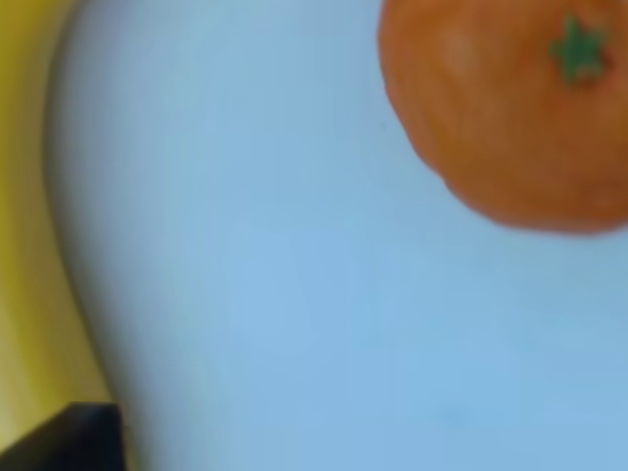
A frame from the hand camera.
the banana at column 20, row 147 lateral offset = left: 3.8 inches
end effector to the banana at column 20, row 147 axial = 3.8 inches
